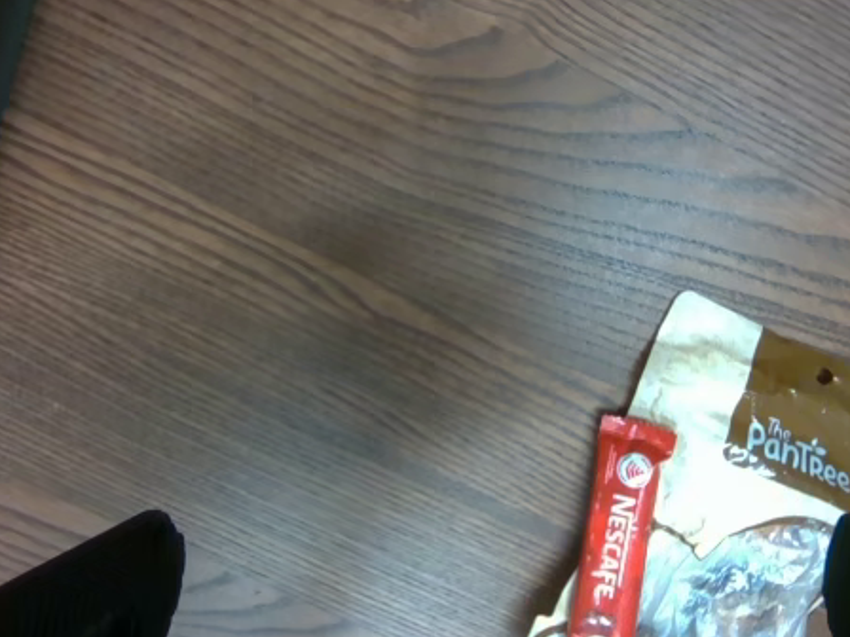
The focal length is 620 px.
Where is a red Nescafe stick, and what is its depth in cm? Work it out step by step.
Pixel: (636, 444)
Endpoints: (585, 541), (645, 551)
Apparent size = √((645 − 585)² + (551 − 541)²) = 61 px
True size ≈ 2.7 cm
Distance from the camera = focal length × true size / apparent size = 620 × 2.7 / 61 = 27.4 cm
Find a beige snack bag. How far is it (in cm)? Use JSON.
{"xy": [813, 442], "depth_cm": 27.8}
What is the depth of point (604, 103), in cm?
26.8
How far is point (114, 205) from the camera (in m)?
0.268
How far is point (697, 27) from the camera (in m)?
0.263
